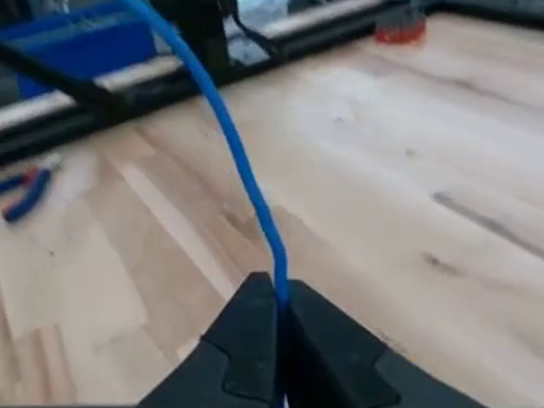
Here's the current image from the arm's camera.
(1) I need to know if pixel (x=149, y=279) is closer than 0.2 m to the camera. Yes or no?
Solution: No.
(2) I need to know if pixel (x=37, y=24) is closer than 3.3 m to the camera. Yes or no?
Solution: Yes.
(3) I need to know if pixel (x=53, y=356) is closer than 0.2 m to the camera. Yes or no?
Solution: No.
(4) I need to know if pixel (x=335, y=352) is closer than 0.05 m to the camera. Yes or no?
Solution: No.
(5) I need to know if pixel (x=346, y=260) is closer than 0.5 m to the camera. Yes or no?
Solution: Yes.
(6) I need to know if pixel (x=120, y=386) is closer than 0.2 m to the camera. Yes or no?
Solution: No.
